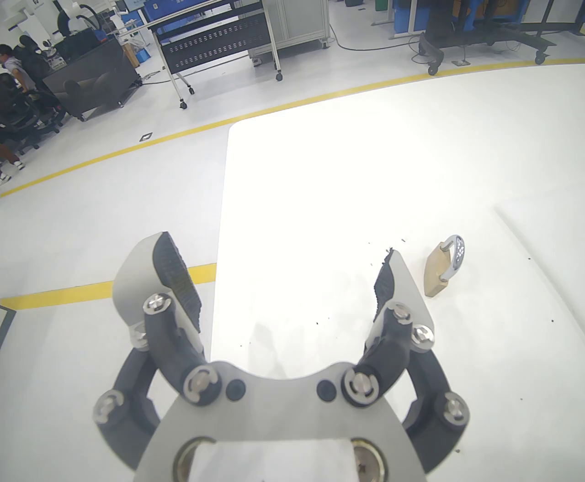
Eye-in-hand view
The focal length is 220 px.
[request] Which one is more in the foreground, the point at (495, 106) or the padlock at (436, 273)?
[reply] padlock at (436, 273)
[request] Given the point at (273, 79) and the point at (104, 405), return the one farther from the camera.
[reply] point at (273, 79)
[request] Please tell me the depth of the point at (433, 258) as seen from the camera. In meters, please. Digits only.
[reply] 0.204
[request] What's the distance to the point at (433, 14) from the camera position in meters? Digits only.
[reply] 1.575
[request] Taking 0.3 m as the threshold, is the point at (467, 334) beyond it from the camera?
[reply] No.
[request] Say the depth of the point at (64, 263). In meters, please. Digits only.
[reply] 1.458
